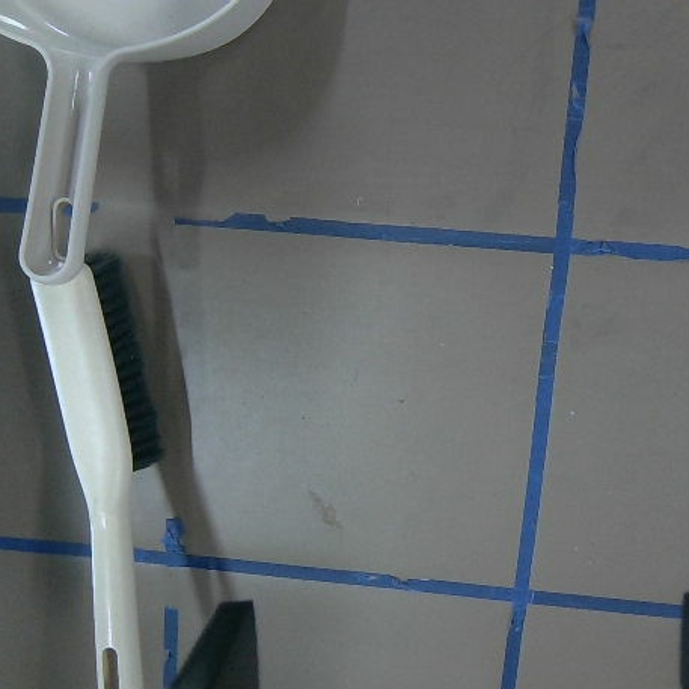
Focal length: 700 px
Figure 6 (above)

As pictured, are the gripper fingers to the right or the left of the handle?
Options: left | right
right
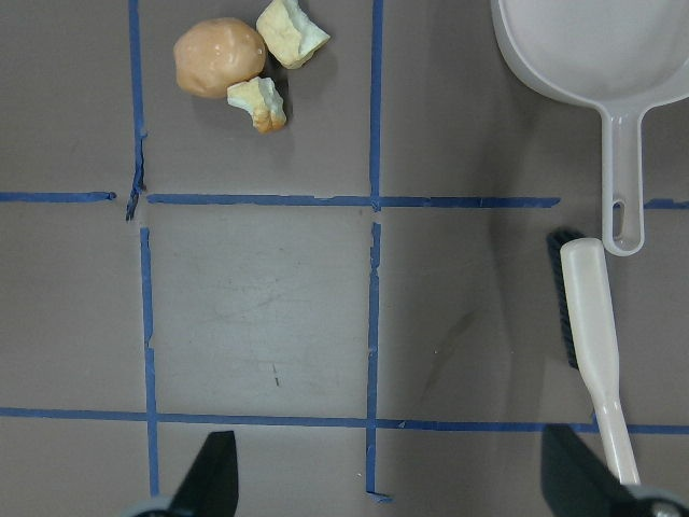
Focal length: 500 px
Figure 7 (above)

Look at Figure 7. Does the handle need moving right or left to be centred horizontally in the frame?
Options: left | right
left
